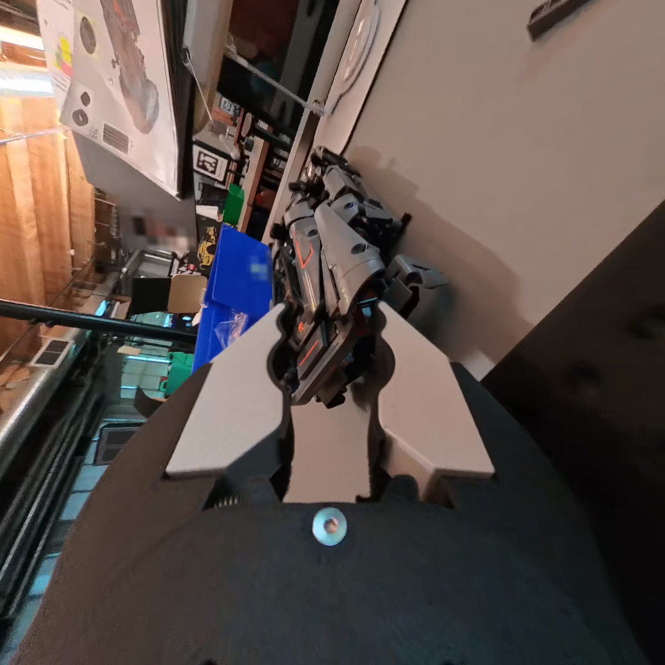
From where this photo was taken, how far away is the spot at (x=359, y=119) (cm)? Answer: 31.9 cm
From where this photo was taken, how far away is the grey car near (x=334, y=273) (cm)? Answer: 14.7 cm
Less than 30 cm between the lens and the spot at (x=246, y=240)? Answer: no
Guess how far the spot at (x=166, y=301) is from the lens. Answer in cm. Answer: 200.9 cm
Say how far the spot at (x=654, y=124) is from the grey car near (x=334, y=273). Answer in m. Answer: 0.127 m
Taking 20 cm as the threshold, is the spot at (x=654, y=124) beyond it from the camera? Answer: no
